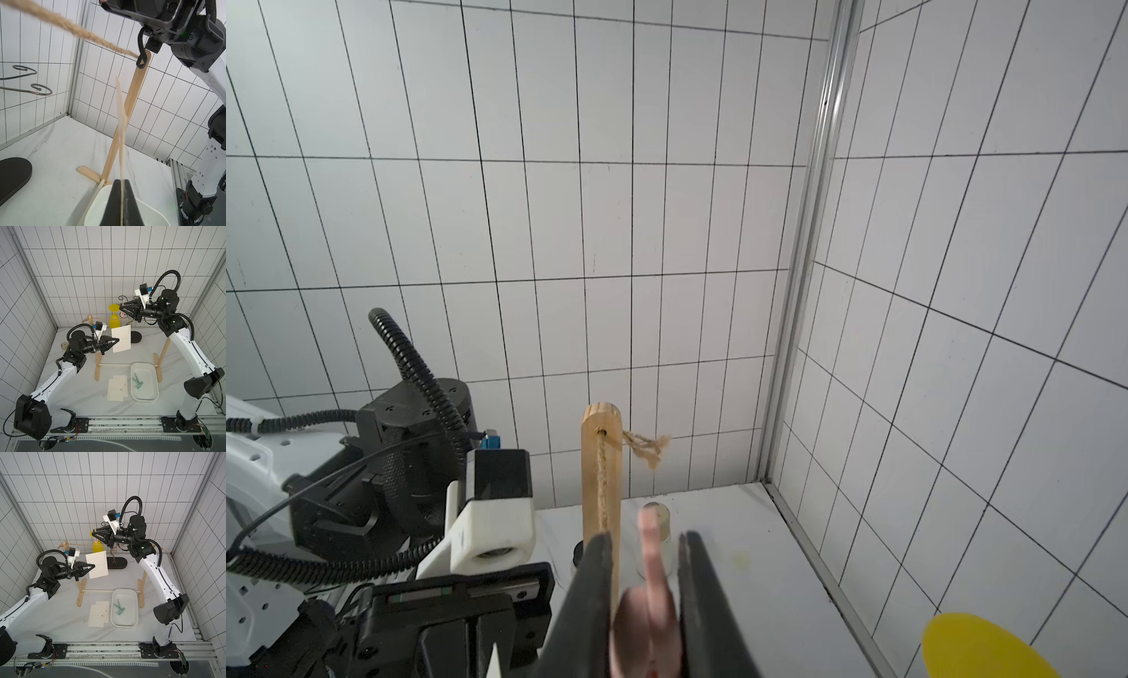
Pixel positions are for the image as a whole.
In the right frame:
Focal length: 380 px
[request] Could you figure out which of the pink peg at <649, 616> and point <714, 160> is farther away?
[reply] point <714, 160>
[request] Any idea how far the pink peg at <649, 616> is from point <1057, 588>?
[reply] ~0.501 m
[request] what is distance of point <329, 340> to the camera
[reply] ~0.551 m
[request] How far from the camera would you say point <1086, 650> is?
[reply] ~0.362 m
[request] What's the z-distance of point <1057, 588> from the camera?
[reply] ~0.380 m
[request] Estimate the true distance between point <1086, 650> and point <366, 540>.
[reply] ~0.596 m
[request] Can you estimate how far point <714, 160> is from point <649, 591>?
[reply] ~0.640 m
